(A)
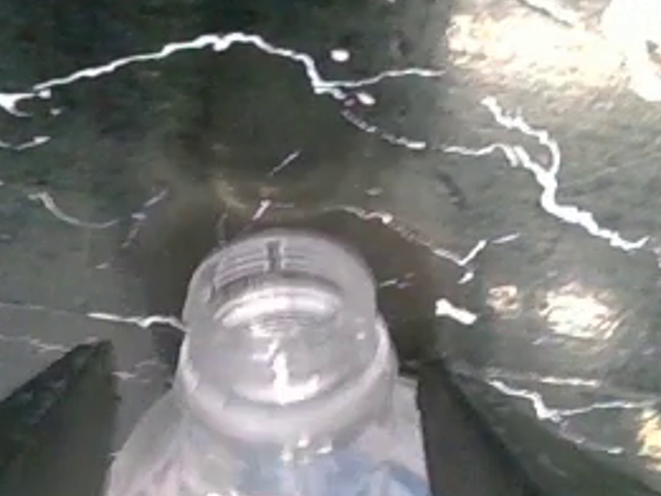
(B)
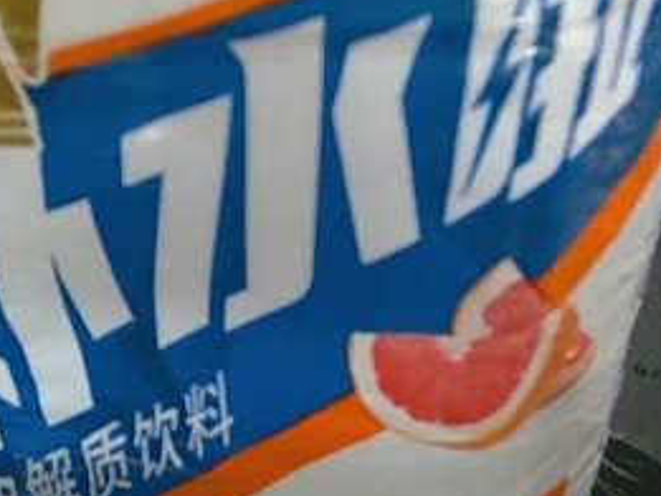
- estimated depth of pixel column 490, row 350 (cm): 6.5
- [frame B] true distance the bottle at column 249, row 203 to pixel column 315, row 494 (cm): 2.6
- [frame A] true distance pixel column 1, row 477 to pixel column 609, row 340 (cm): 13.6
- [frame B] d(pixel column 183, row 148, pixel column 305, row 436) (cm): 2.4
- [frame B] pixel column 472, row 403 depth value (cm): 6.7
